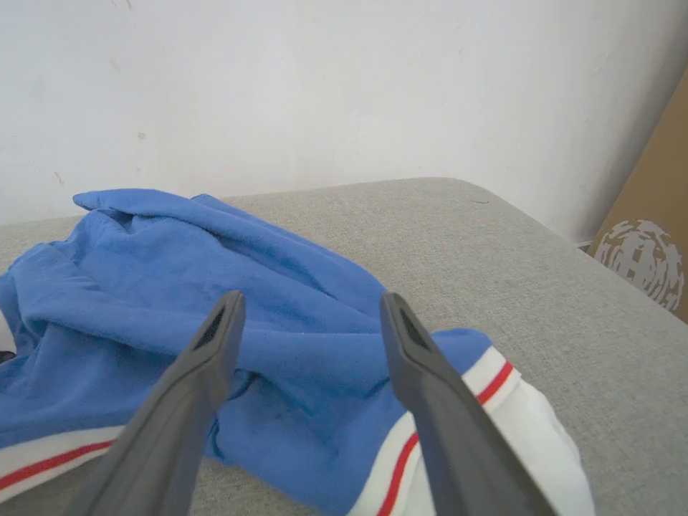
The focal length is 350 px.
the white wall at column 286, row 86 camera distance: 47 cm
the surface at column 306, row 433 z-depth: 15 cm
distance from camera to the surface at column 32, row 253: 22 cm
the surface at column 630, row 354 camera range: 24 cm
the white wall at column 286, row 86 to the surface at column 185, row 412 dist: 48 cm
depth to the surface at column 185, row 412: 7 cm
